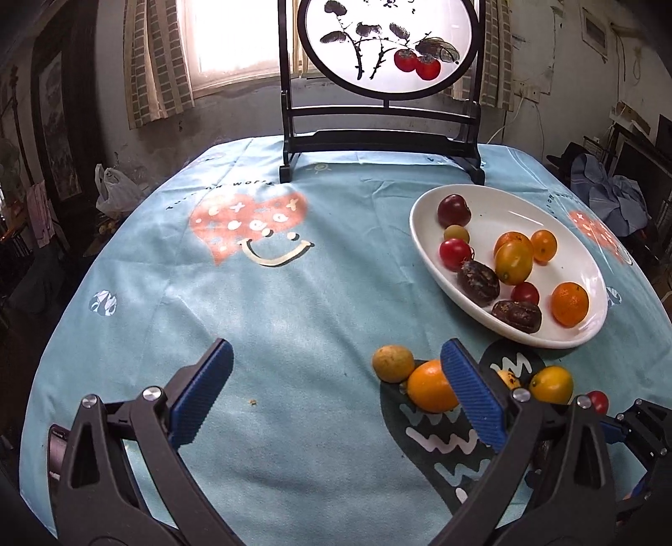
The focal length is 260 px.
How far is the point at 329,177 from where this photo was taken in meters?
0.382

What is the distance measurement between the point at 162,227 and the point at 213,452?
27.8 centimetres

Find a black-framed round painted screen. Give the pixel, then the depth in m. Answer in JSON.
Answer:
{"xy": [384, 143], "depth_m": 0.419}

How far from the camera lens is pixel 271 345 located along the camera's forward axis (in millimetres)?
185

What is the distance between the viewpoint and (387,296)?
0.219 m

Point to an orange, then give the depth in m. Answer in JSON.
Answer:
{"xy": [430, 384], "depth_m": 0.138}

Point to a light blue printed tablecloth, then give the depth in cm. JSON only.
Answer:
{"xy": [273, 315], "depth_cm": 20.6}

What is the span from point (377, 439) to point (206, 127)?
4.022ft

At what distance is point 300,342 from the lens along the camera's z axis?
0.615 feet

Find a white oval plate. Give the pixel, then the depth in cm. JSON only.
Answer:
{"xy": [483, 201], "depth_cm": 31.0}

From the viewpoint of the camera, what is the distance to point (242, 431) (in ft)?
0.447

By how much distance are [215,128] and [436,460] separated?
4.071 feet

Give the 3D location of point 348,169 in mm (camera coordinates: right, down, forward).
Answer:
(21, -160, 408)

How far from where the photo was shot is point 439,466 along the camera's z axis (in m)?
0.117

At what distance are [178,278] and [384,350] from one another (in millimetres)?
213

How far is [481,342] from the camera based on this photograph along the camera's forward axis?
179 millimetres

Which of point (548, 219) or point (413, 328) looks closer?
point (413, 328)

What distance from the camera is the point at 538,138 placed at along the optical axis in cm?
86.5

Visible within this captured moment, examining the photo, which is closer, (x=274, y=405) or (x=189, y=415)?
(x=189, y=415)

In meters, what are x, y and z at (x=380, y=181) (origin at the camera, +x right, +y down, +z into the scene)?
(0.066, -0.126, 0.367)

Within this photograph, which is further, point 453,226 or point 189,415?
point 453,226
